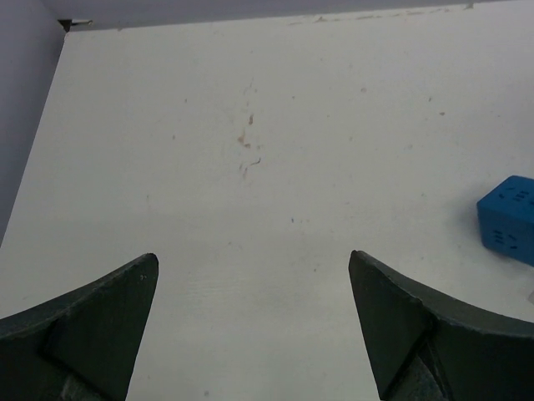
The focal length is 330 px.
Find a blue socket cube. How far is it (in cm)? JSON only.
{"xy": [505, 209], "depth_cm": 30.8}
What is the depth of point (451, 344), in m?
0.067
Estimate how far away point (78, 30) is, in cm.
54.7
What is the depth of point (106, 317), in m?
0.101
